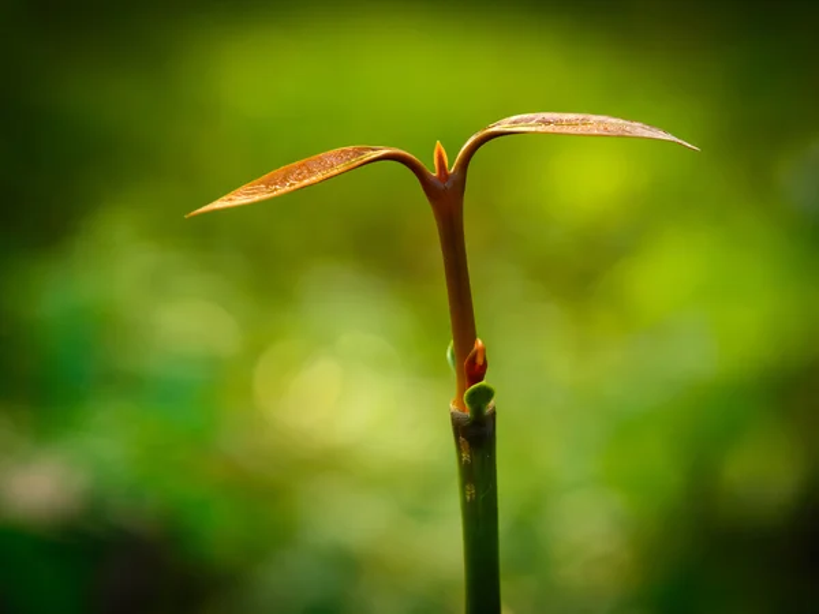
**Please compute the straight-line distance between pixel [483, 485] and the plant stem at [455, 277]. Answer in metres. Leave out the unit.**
0.03

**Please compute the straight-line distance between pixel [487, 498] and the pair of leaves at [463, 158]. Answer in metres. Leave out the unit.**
0.05

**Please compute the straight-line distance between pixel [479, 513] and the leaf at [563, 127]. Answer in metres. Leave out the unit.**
0.06

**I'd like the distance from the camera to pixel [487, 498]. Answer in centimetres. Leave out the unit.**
17

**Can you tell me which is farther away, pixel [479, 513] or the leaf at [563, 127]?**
pixel [479, 513]

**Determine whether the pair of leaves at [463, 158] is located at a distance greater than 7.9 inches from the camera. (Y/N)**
N

